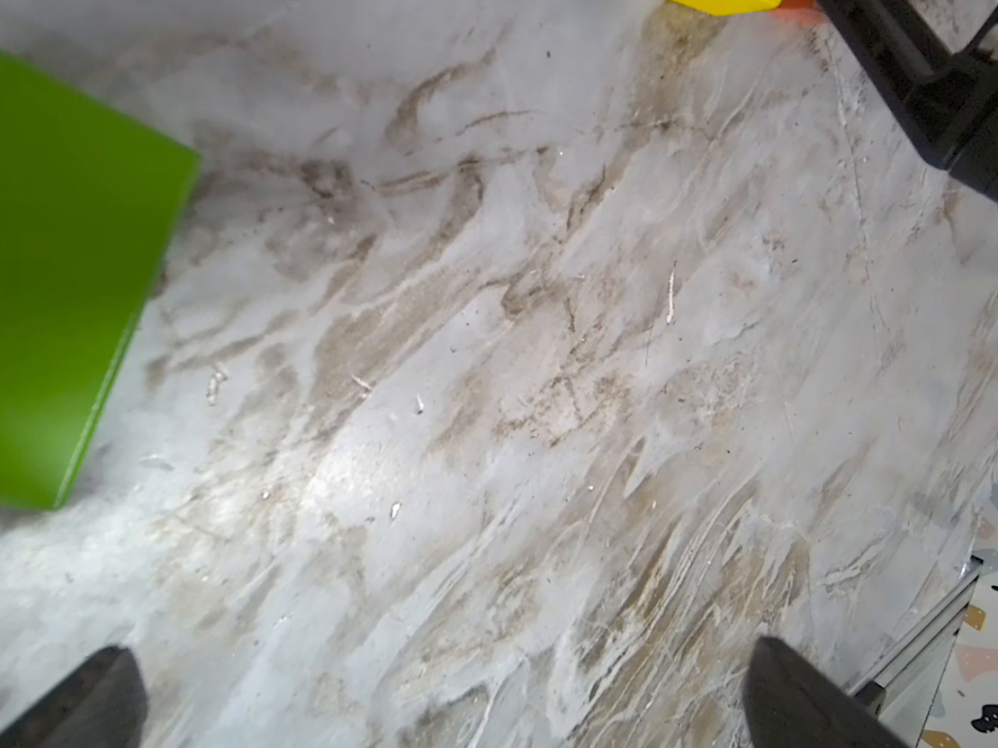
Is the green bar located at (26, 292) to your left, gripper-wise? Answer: yes
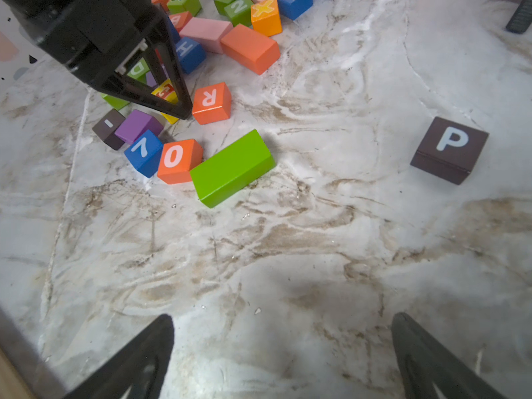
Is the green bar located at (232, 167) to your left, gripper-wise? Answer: yes
